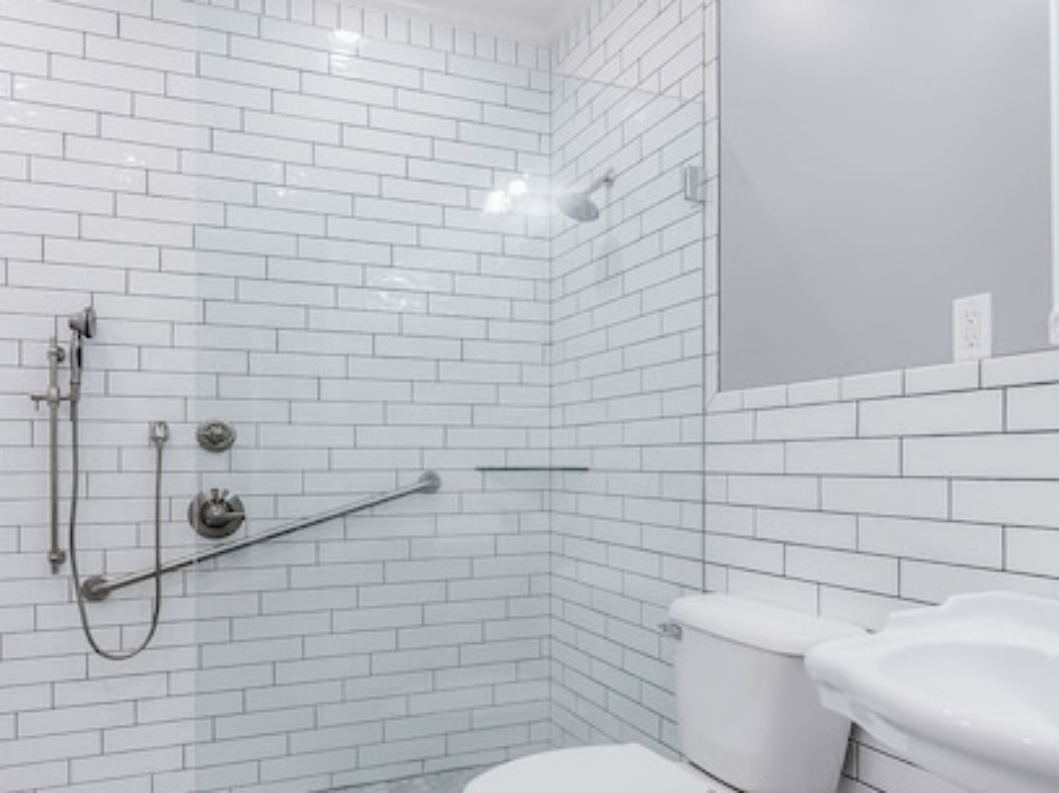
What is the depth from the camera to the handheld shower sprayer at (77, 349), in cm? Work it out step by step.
Opposite edges: (79, 310), (79, 396)
Real span parallel to the image plane: about 24.7 cm
Span in the image = 396 - 310 = 86 px
Focal length: about 810 px
Depth = focal length * real span / span in the image = 810 * 24.7 / 86 = 232.6 cm
